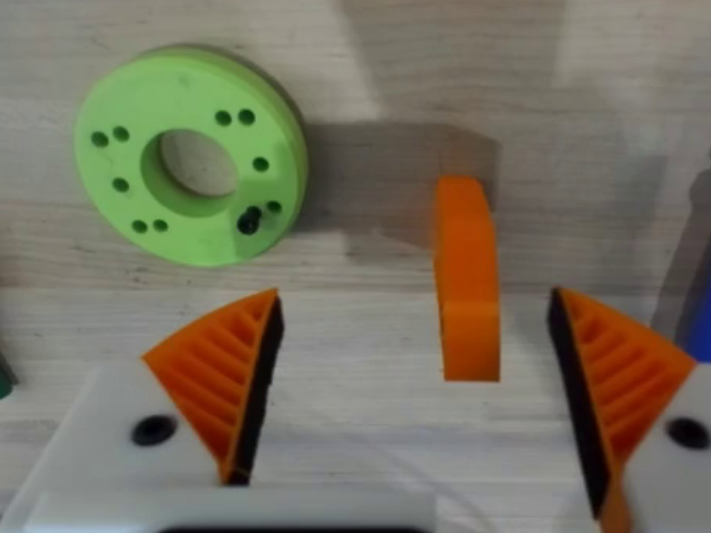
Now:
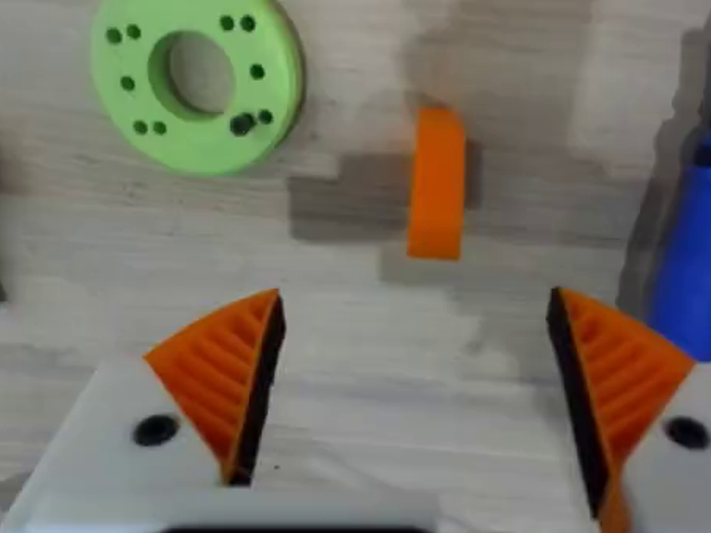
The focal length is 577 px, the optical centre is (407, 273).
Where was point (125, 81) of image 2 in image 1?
[117, 182]
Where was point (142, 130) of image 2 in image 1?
[142, 229]
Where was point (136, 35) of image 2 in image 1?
[124, 137]
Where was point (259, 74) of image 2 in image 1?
[263, 167]
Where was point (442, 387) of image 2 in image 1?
[470, 428]
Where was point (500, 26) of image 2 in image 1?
[523, 88]
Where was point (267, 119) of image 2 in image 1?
[275, 209]
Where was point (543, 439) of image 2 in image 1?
[571, 465]
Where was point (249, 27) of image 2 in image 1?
[248, 121]
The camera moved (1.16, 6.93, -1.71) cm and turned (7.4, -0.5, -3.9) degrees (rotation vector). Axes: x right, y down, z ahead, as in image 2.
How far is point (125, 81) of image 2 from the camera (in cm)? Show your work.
In image 1: (117, 182)
Lens distortion: small
Corrected for the turn = (117, 182) rotated by (-7.4, 0.5, 3.9) degrees = (131, 239)
Disparity in y = 239 − 81 = 158 px
Pixels from centre = 239 − 273 = -34 px
Depth = (focal length × move down − pixels from centre × move ahead) / disparity = (577 × 6.93 − (-34) × (-1.71)) / 158 = (3998.61 − 58.14) / 158 = 3940.47 / 158 = 24.9 cm
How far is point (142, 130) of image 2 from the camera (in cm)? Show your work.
In image 1: (142, 229)
Lens distortion: small
Corrected for the turn = (142, 229) rotated by (-7.4, 0.5, 3.9) degrees = (150, 286)
Disparity in y = 286 − 130 = 156 px
Pixels from centre = 286 − 273 = 13 px
Depth = (focal length × move down − pixels from centre × move ahead) / disparity = (577 × 6.93 − 13 × (-1.71)) / 156 = (3998.61 − (-22.23)) / 156 = 4020.84 / 156 = 25.8 cm
